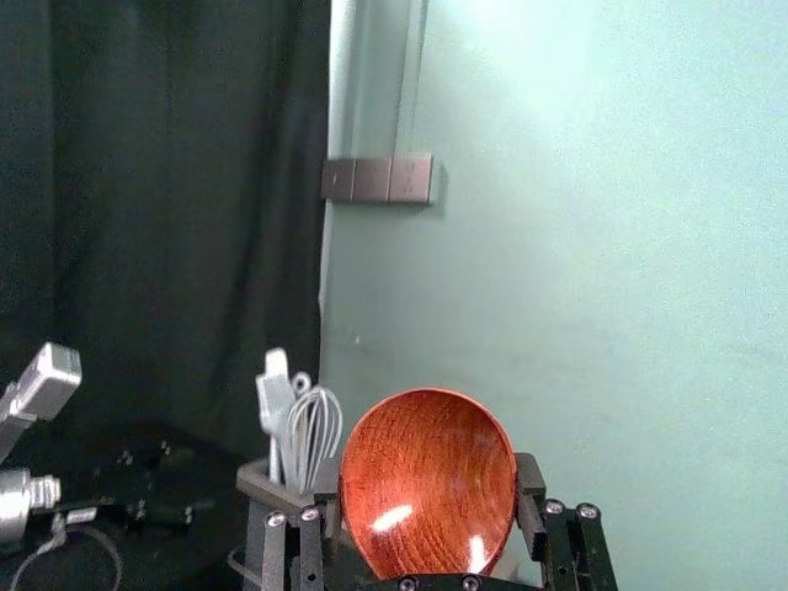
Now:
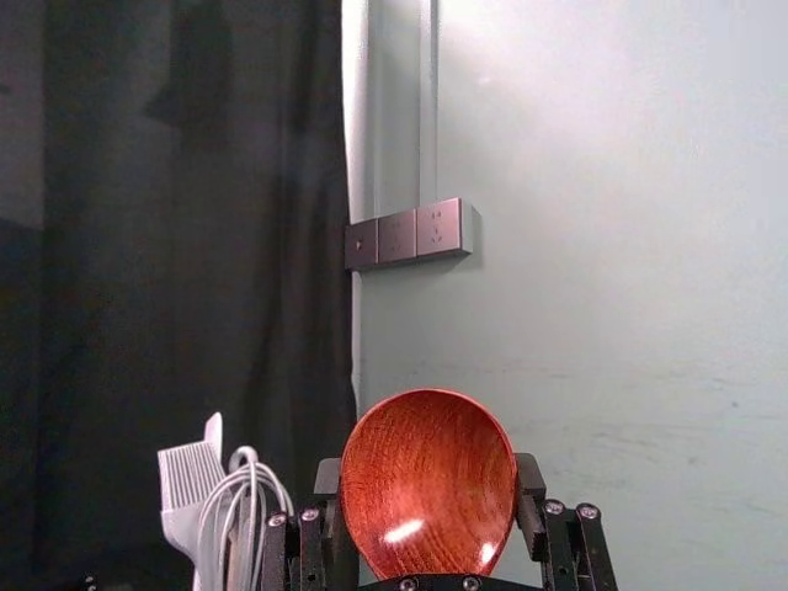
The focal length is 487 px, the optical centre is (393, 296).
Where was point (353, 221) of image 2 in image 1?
[331, 153]
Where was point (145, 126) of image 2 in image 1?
[144, 43]
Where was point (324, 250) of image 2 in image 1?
[303, 179]
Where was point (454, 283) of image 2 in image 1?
[418, 227]
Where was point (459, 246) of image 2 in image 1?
[427, 200]
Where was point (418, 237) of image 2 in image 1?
[391, 184]
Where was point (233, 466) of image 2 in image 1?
[294, 386]
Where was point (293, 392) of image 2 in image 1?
[268, 303]
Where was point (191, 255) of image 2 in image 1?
[185, 175]
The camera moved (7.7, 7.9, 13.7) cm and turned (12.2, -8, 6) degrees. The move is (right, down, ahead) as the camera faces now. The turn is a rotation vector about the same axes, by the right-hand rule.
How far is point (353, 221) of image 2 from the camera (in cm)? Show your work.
Same point in image 1: (331, 153)
Lens distortion: small
With the camera's turn undone = (331, 153) rotated by (-12.2, 8, -6) degrees = (392, 265)
Parallax in y = 265 - 221 = 44 px
Pixels from centre = 265 - 296 = -31 px
Depth = (focal length · move down - pixels from centre · move ahead) / parallax = (487 · 7.9 - (-31) · 13.7) / 44 = (3847.3 - (-424.7)) / 44 = 4272 / 44 = 97.1 cm
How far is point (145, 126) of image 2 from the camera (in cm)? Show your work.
Same point in image 1: (144, 43)
Lens distortion: small
With the camera's turn undone = (144, 43) rotated by (-12.2, 8, -6) degrees = (223, 193)
Parallax in x = 223 - 145 = 78 px
Pixels from centre = 223 - 393 = -170 px
Depth = (focal length · move right - pixels from centre · move ahead) / parallax = (487 · 7.7 - (-170) · 13.7) / 78 = (3749.9 - (-2329)) / 78 = 6078.9 / 78 = 77.9 cm
